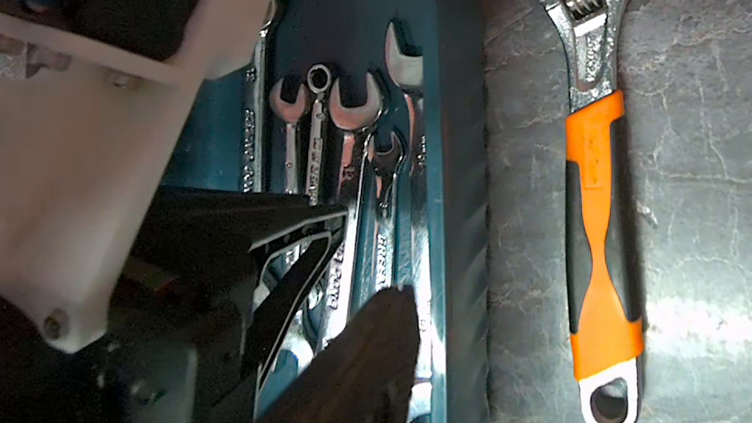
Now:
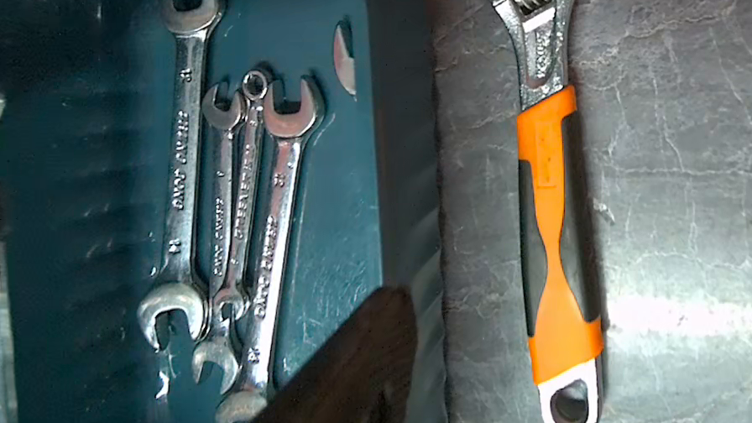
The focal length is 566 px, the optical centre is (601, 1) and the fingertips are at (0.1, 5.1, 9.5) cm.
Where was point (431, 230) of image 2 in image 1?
[480, 226]
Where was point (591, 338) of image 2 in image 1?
[633, 338]
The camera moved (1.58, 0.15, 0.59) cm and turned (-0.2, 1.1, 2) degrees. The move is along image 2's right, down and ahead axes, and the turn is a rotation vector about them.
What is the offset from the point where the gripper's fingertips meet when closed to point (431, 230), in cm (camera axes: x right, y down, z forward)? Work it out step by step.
Match in image 1: (480, 226)
Lens distortion: small
With the camera's turn undone = (480, 226) rotated by (0.2, -1.1, -2) degrees = (477, 229)
Shift in x = 477 - 431 = 46 px
Pixels from centre = 477 - 601 = -124 px
Depth = (focal length × move right - pixels from centre × move ahead) / shift = (566 × 1.58 - (-124) × 0.59) / 46 = (894.28 - (-73.16)) / 46 = 967.44 / 46 = 21.0 cm
Right of the camera ≈ -6.3 cm
Down from the camera ≈ 7.9 cm
From the fingertips = (right, down, depth) - fingertips = (-6.3, 7.9, 21.0) - (0.1, 5.1, 9.5) = (-6.4, 2.8, 11.5) cm
Between the fingers? no
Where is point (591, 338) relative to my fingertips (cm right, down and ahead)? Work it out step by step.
Match in image 1: (633, 338)
Lens distortion: small
With the camera's turn undone = (633, 338) rotated by (0.2, -1.1, -2) degrees = (634, 334)
Shift in x = 634 - 591 = 43 px
Pixels from centre = 634 - 601 = 33 px
Depth = (focal length × move right - pixels from centre × move ahead) / shift = (566 × 1.58 - 33 × 0.59) / 43 = (894.28 - 19.47) / 43 = 874.81 / 43 = 20.3 cm
Right of the camera ≈ -0.4 cm
Down from the camera ≈ 11.3 cm
From the fingertips = (right, down, depth) - fingertips = (-0.4, 11.3, 20.3) - (0.1, 5.1, 9.5) = (-0.5, 6.2, 10.8) cm
Between the fingers? no
